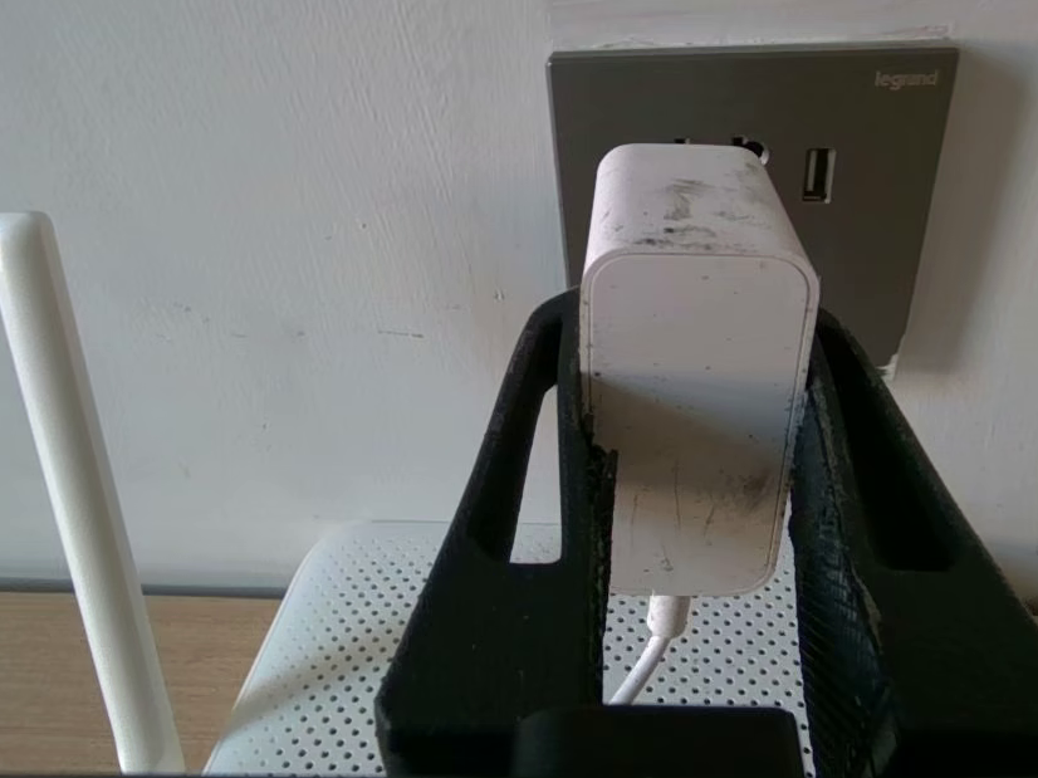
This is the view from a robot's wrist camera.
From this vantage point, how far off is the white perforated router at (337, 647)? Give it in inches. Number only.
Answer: 9.4
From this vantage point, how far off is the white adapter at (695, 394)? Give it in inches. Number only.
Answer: 4.3
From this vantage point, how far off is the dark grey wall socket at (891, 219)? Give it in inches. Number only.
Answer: 7.7
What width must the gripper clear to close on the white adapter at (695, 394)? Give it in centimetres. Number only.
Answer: 2.9
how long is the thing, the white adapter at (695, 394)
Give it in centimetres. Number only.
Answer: 7.1
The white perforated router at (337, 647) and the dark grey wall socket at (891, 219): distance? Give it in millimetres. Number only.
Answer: 194
